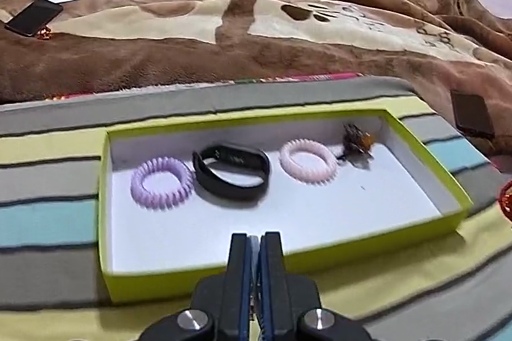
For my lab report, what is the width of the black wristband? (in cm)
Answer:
6.6 cm
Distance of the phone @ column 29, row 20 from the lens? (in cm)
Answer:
71.4 cm
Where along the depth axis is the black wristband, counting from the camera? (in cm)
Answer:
32.6 cm
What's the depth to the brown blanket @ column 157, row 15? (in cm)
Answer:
81.7 cm
